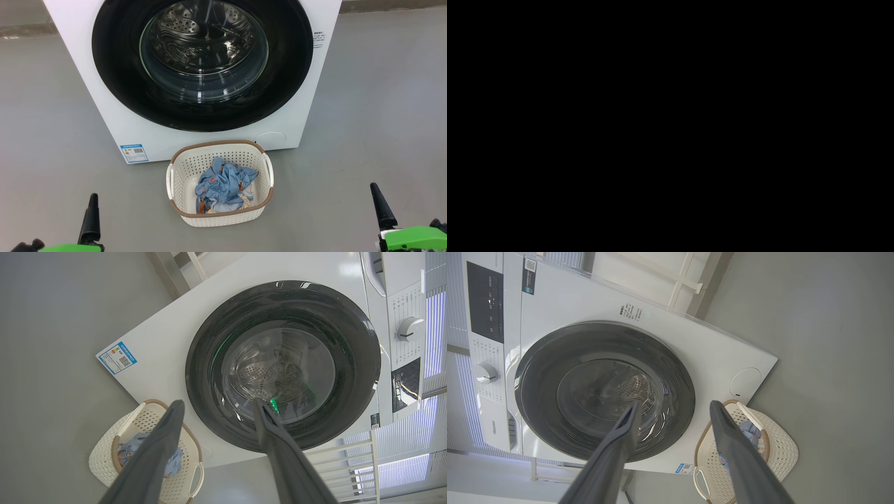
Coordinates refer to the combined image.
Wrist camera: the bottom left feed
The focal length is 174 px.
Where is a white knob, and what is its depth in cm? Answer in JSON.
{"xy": [410, 328], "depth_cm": 34.9}
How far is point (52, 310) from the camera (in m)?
0.436
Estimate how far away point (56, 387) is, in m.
0.390
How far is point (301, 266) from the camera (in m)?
0.315
